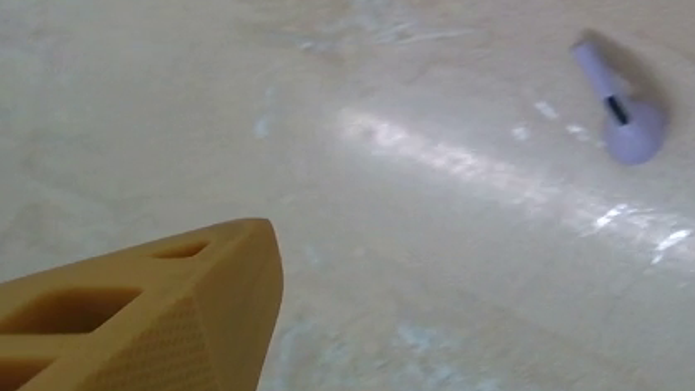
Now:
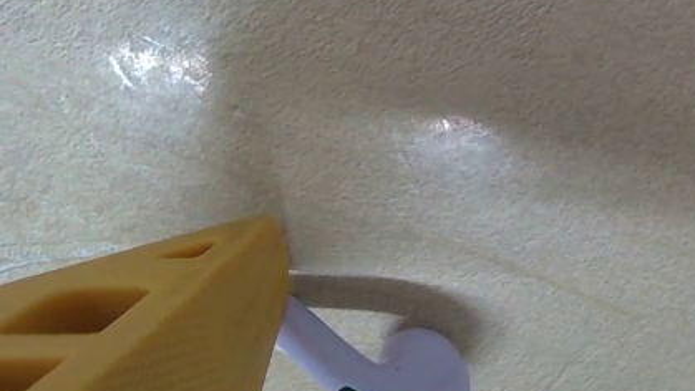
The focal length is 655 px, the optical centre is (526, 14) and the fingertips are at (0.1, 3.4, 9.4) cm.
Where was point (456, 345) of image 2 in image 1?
[660, 118]
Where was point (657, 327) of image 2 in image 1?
out of view
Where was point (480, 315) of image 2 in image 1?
[678, 96]
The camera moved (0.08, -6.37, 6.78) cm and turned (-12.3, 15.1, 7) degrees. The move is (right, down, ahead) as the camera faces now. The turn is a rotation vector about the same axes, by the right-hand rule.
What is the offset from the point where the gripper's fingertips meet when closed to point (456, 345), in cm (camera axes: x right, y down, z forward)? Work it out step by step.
Same point in image 1: (660, 118)
Lens distortion: small
Without the rotation = (660, 118) rotated by (12.3, -15.1, -7) degrees = (488, -31)
Shift in y = -31 - 345 = -376 px
Pixels from centre = -31 - 14 = -45 px
Depth = (focal length * move down - pixels from centre * move ahead) / shift = (655 * (-6.37) - (-45) * 6.78) / (-376) = (-4172.35 - (-305.1)) / (-376) = -3867.25 / (-376) = 10.3 cm
Right of the camera = (x - centre x) * depth / focal length = (456 - 526) * 10.3 / 655 = -1.1 cm
Down from the camera = (y - centre y) * depth / focal length = (345 - 14) * 10.3 / 655 = 5.2 cm
Offset = (right, down, depth) - fingertips = (-1.1, 5.2, 10.3) - (0.1, 3.4, 9.4) = (-1.2, 1.8, 0.9) cm
Is that point where the fingertips would close? no
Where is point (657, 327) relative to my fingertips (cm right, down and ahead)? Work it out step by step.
Same point in image 1: out of view, so can't triangulate
Estimated depth: about 9.9 cm
Right of the camera = (x - centre x) * depth / focal length = (657 - 526) * 9.9 / 655 = 2.0 cm
Down from the camera = (y - centre y) * depth / focal length = (327 - 14) * 9.9 / 655 = 4.7 cm
Offset = (right, down, depth) - fingertips = (2.0, 4.7, 9.9) - (0.1, 3.4, 9.4) = (1.9, 1.3, 0.5) cm
Is that point where the fingertips would close? maybe
